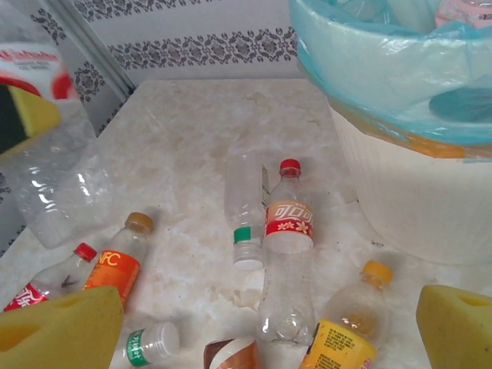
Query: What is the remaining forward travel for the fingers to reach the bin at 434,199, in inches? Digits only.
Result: 6.3
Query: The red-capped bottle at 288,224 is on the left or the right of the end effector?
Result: right
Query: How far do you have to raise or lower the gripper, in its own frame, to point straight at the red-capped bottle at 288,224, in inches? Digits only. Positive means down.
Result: 5.9
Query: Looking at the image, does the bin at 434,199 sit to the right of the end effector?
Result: yes
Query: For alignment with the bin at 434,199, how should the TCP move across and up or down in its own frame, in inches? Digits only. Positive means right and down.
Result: 5.3, 2.3
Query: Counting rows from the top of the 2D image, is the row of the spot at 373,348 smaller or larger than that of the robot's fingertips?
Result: larger
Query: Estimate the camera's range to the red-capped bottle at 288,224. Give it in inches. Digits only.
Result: 15.5
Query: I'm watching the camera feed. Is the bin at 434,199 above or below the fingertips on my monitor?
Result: above
